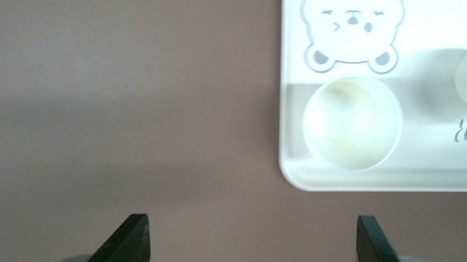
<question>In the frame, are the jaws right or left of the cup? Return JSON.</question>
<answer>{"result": "left"}</answer>
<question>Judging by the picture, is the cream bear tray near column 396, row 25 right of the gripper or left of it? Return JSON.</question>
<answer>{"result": "right"}</answer>
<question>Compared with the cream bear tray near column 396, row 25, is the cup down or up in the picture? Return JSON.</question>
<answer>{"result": "down"}</answer>
